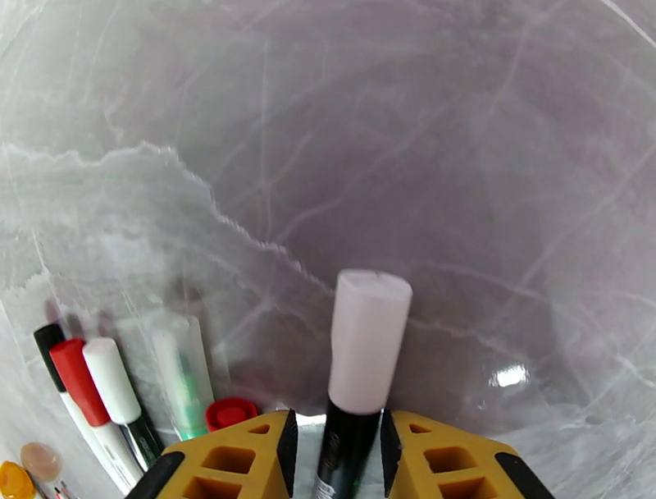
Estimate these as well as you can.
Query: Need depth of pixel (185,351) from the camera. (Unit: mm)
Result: approximately 90 mm
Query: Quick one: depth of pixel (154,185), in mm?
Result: approximately 90 mm
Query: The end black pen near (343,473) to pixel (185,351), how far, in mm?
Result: approximately 57 mm
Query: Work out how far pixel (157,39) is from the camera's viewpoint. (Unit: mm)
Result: approximately 80 mm
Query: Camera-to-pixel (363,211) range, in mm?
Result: approximately 81 mm
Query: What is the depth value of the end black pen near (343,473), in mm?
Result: approximately 83 mm
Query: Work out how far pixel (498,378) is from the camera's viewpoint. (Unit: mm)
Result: approximately 83 mm
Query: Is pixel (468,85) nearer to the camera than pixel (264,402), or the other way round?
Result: pixel (468,85)
